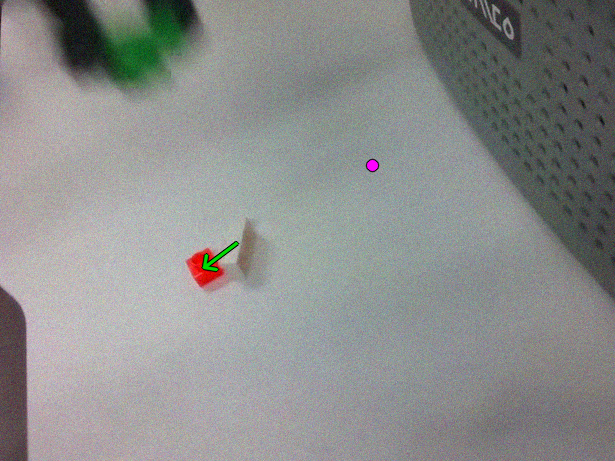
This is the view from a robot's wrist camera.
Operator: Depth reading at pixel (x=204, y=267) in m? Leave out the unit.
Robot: 0.338
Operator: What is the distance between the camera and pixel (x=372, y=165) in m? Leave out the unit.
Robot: 0.362
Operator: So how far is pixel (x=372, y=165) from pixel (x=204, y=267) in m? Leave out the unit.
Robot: 0.115
